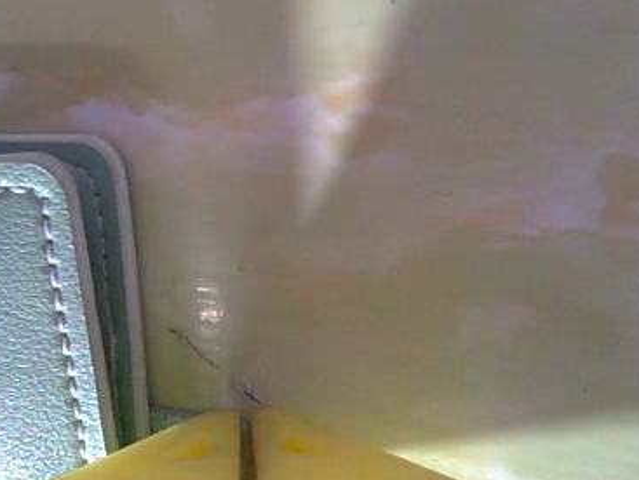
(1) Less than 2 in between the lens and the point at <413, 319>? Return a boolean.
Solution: False
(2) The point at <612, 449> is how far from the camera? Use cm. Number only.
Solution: 8.7
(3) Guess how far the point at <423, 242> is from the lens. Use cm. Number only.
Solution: 8.1
